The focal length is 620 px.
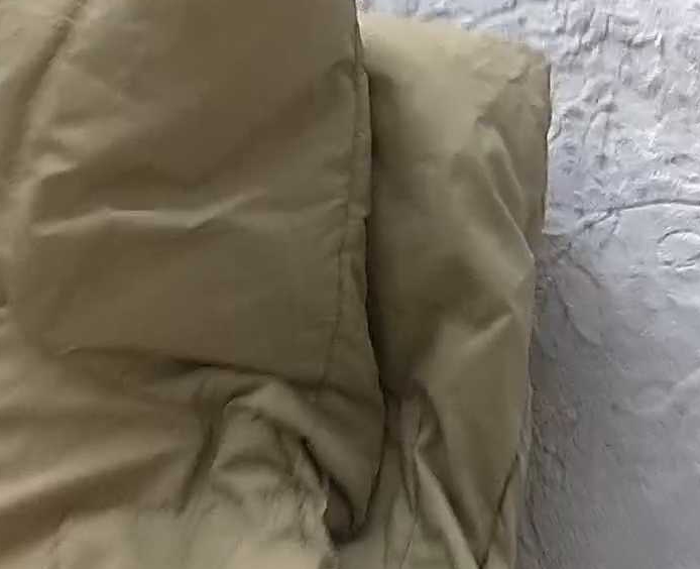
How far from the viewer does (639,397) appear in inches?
6.15

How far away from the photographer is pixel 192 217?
0.393 feet

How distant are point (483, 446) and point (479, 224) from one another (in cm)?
4.5

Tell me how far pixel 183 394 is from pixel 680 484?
0.417 ft

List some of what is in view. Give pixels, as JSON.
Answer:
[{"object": "tan quilted puffer jacket", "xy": [154, 330]}]

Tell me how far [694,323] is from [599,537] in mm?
68

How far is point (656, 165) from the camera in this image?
0.588ft

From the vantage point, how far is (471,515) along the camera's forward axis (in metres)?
0.118

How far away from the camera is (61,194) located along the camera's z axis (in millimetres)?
114

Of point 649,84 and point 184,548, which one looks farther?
point 649,84

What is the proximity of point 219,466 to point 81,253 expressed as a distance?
0.053 meters

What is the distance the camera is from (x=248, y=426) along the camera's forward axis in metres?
0.124

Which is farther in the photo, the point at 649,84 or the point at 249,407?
the point at 649,84

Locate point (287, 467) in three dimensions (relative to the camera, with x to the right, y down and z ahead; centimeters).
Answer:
(-1.3, 3.8, 12.3)

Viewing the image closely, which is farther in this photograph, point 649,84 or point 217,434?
point 649,84

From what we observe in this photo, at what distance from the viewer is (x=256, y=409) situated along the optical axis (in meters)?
0.126

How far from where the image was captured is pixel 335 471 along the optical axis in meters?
0.127

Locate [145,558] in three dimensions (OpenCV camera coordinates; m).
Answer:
(-0.041, 0.053, 0.109)
